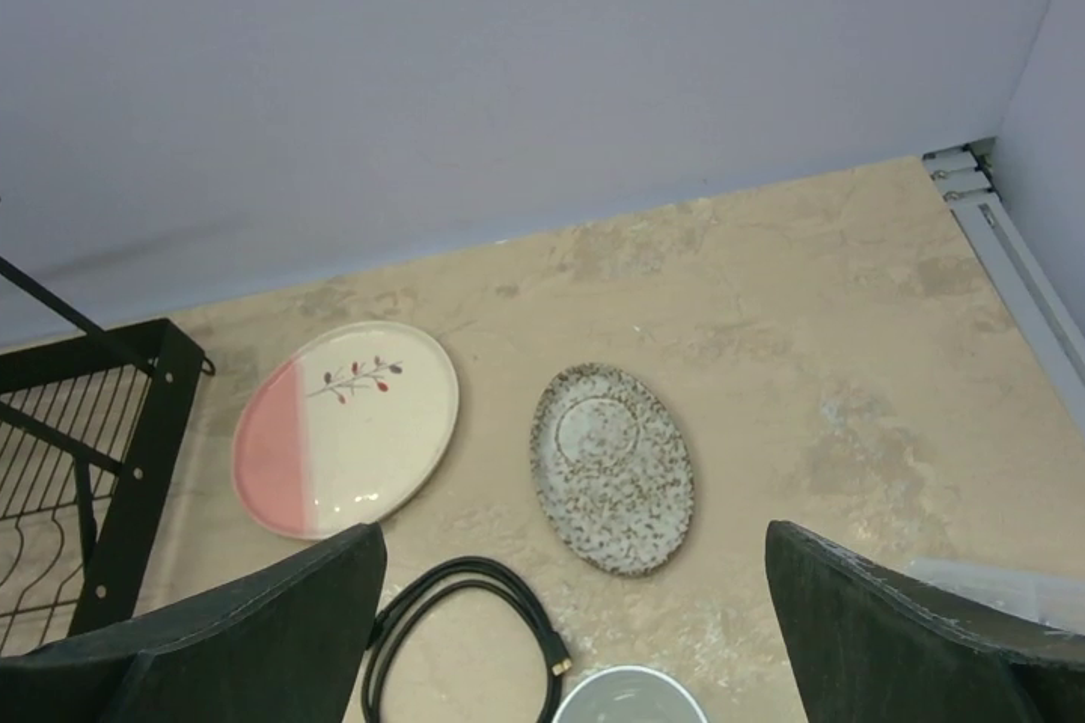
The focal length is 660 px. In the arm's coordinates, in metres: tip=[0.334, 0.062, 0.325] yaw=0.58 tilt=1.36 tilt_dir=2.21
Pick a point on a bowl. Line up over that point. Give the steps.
Bowl: pixel (627, 693)
Going straight down, the gripper lands at: (675, 689)
Offset right in the picture ≈ -0.024 m
Offset up in the picture ≈ 0.001 m
Picture right, in the arm's axes = (cos(yaw), sin(yaw)) = (cos(0.58), sin(0.58)) = (0.836, 0.548)
Picture up, in the arm's axes = (-sin(yaw), cos(yaw)) = (-0.548, 0.836)
Move = offset right · picture right + offset up · picture up = -0.024 · (0.836, 0.548) + 0.001 · (-0.548, 0.836) = (-0.021, -0.012) m
New position = tip + move = (0.334, 0.062) + (-0.021, -0.012) = (0.313, 0.050) m
Distance to move = √((-0.021)² + (-0.012)²) = 0.024 m
Lined up before the move (within 0.02 m)? 0.024 ≥ 0.02, so no
